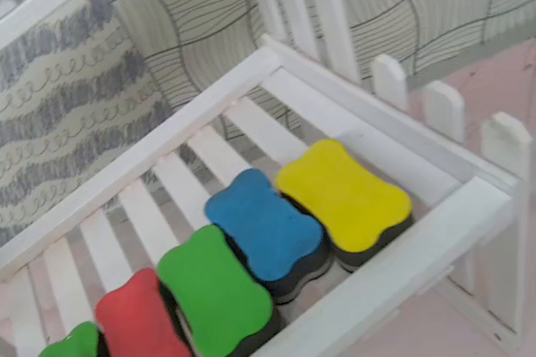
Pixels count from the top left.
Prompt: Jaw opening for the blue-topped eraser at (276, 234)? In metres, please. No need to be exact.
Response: 0.03 m

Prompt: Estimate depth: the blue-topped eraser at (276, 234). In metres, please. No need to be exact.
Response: 0.24 m

